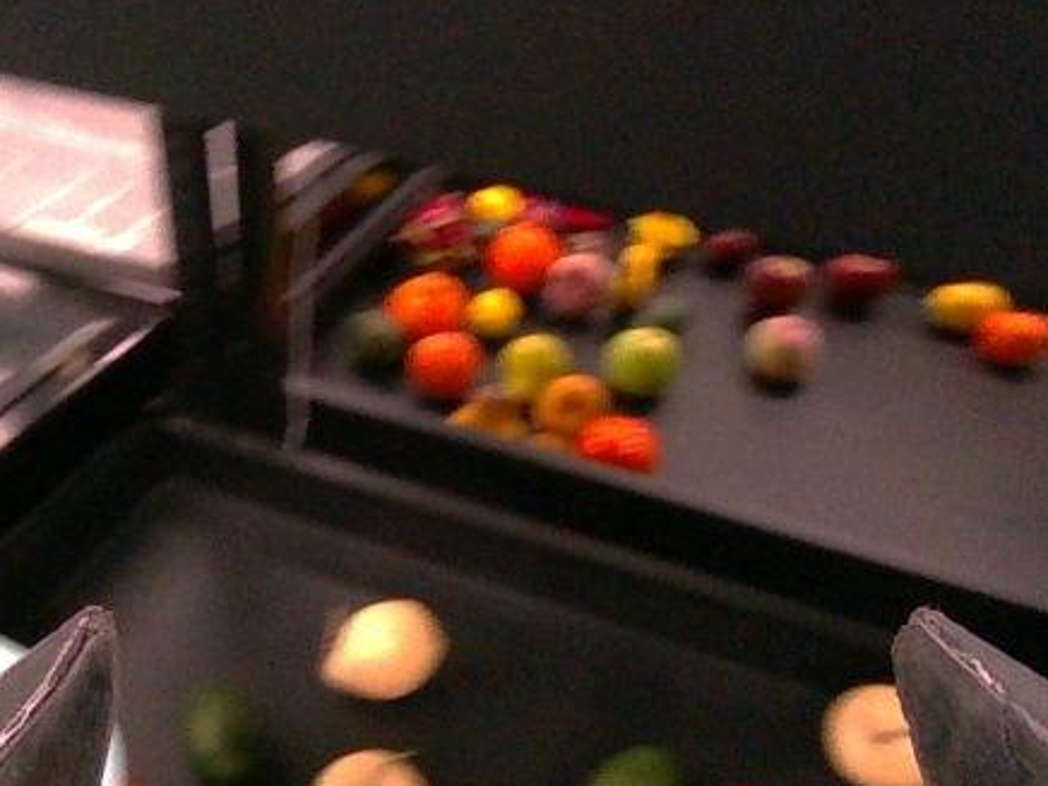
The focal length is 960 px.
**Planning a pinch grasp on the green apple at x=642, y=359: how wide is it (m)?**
0.090 m.

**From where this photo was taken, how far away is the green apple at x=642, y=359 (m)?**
1.170 m.

